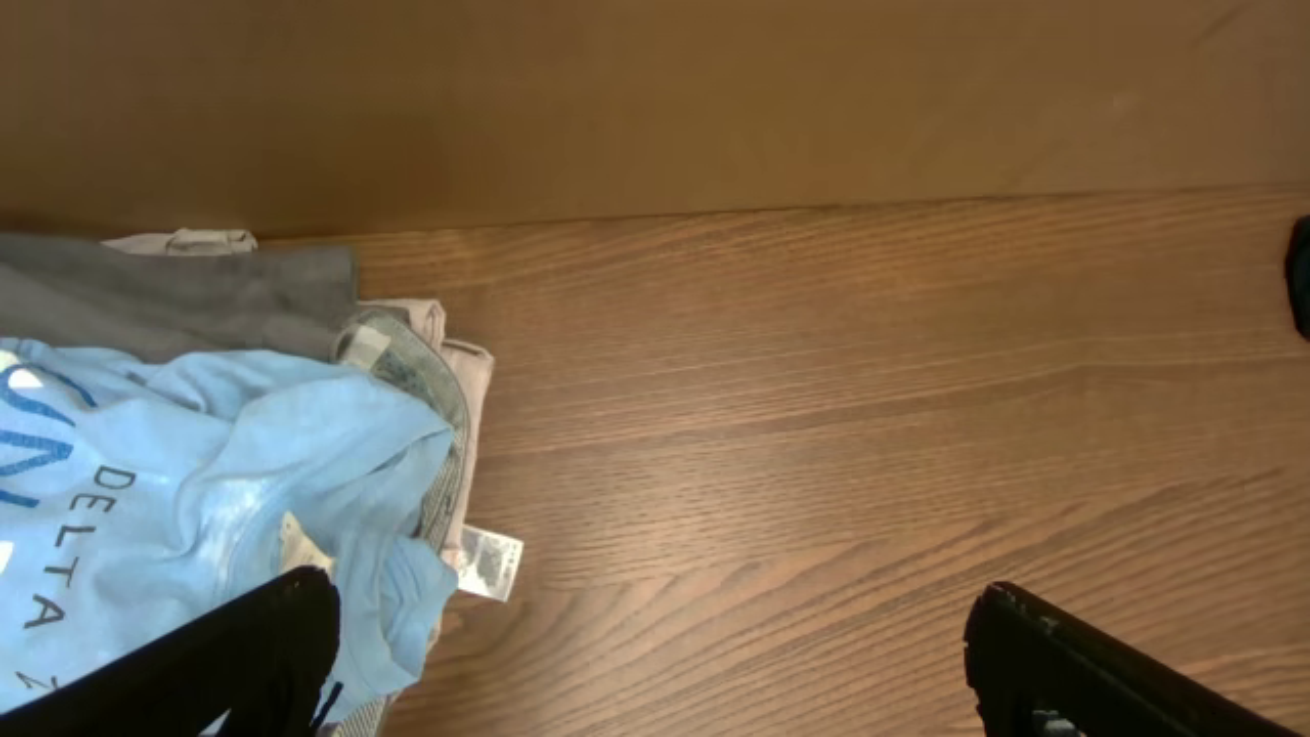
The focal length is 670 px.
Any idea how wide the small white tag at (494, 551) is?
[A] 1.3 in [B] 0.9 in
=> A
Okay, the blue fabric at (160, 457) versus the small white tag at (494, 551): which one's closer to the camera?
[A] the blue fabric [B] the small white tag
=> A
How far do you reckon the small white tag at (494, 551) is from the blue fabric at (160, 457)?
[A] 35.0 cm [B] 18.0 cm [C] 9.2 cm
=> B
